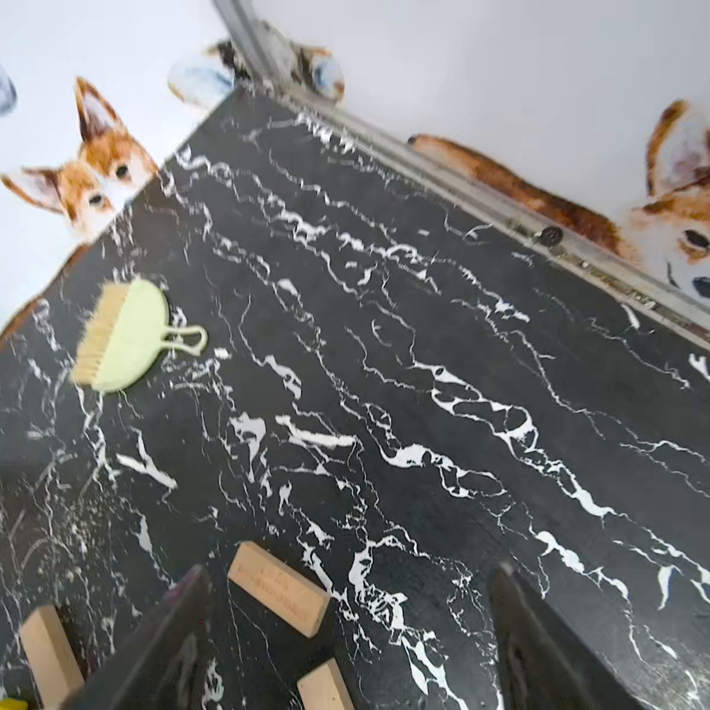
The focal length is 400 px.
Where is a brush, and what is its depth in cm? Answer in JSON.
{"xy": [127, 329], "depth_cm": 42.1}
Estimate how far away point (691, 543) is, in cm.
22.6
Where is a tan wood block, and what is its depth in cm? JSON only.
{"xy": [265, 578], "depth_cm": 28.5}
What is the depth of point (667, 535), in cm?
23.0
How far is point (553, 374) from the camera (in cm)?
27.7
